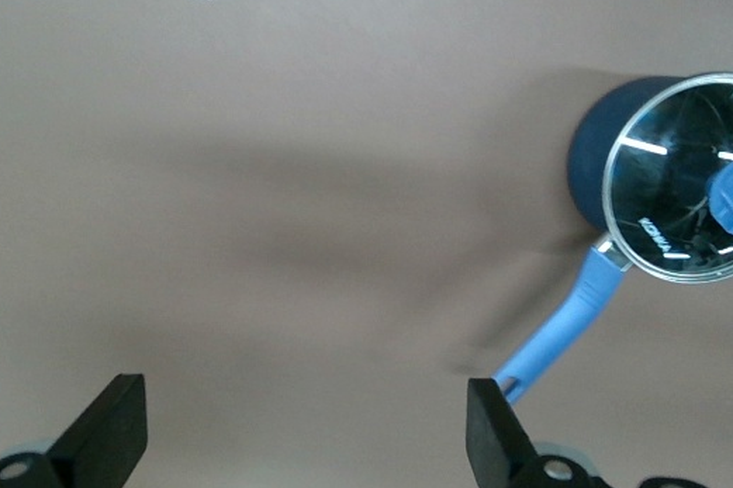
**In the image, is the lid @ (x=697, y=169) down or up with respect to the handle @ (x=600, y=277)?**
Up

**Would the handle @ (x=600, y=277) need to move right to be level horizontally with the gripper, the gripper staying put? True or false?**
False

**is the lid @ (x=697, y=169) to the right of the robot's gripper? True or false?**
True

**Moving the gripper 200 mm ahead, are its fingertips carried past the handle @ (x=600, y=277)? True or false?**
False

